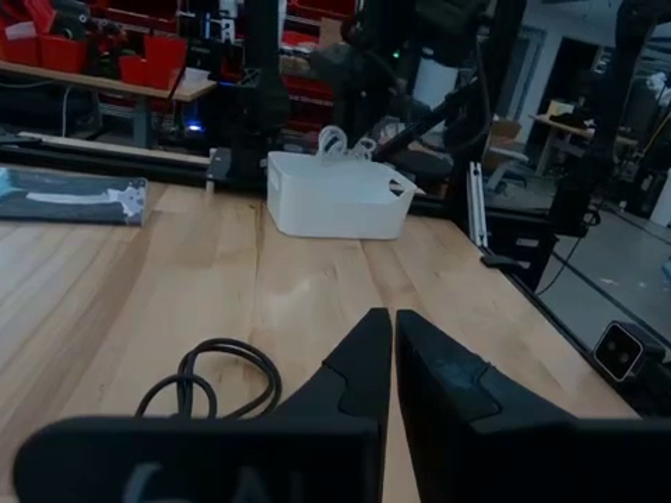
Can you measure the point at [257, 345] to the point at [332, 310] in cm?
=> ~9.6 centimeters
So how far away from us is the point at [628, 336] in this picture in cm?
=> ~39.7 centimeters
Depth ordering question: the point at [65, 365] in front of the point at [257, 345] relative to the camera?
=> yes
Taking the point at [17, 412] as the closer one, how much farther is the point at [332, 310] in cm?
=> ~17.0 centimeters
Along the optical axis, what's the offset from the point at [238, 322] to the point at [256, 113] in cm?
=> ~26.8 centimeters
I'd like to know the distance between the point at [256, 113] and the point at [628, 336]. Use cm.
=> ~55.2 centimeters
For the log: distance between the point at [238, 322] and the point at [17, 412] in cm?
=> ~17.0 centimeters
